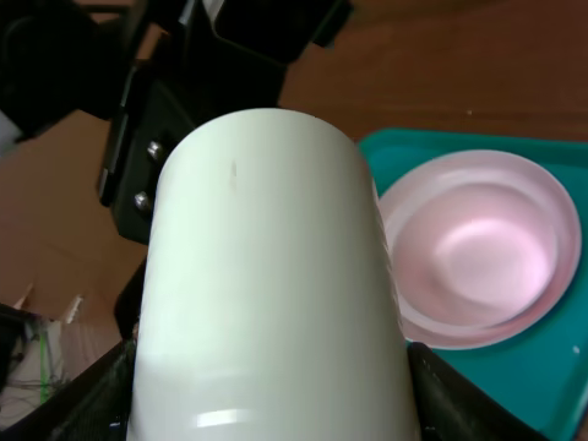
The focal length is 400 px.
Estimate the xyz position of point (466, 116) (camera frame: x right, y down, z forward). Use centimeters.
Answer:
(18.3, -11.1, 43.4)

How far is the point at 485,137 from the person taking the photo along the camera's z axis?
38.9cm

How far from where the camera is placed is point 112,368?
7.6cm

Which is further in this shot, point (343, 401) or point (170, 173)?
point (170, 173)

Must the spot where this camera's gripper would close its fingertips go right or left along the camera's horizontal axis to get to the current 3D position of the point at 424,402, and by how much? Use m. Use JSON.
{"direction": "right", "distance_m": 0.032}

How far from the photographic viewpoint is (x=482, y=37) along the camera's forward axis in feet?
1.547

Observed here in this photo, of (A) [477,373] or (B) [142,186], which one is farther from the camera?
(A) [477,373]

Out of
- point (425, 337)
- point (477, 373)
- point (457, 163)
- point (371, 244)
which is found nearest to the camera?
point (371, 244)

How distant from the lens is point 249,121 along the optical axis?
0.315 feet

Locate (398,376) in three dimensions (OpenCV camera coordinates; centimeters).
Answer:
(2.1, 3.1, 8.0)

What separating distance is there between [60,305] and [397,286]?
32.04 inches

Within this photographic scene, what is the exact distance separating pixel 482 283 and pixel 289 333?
11.94 inches

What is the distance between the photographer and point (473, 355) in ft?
1.035

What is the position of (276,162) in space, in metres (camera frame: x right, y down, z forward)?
(-0.004, -0.013, 0.090)

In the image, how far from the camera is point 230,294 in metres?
0.076

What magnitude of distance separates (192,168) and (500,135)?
1.254 feet

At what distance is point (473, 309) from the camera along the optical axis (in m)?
0.325

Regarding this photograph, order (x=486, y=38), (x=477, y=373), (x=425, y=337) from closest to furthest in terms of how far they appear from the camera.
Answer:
(x=477, y=373)
(x=425, y=337)
(x=486, y=38)

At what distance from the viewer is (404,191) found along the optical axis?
0.403 m

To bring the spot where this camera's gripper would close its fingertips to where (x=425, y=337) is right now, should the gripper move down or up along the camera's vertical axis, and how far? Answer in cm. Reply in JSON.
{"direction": "down", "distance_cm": 6.1}

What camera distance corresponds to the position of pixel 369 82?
1.871 feet

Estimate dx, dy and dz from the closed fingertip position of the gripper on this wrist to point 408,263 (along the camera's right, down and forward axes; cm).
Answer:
(10.7, 0.4, 26.4)

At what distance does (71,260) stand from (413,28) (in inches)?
31.34

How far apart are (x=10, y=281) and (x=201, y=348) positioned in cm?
92.8

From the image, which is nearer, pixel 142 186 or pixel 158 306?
pixel 158 306

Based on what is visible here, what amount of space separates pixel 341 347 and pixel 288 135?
0.049 m

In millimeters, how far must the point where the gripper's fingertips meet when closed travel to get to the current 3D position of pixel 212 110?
97
